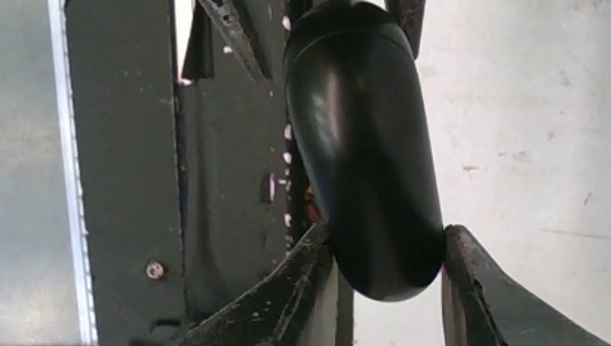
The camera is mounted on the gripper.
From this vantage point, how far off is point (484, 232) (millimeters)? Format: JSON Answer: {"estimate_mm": 312}
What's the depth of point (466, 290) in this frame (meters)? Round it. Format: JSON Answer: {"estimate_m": 0.10}
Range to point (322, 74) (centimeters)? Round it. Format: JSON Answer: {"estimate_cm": 11}
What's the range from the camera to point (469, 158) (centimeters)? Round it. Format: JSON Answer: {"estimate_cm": 30}
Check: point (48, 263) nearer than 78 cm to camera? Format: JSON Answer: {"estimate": true}
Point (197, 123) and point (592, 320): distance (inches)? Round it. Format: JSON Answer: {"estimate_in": 9}
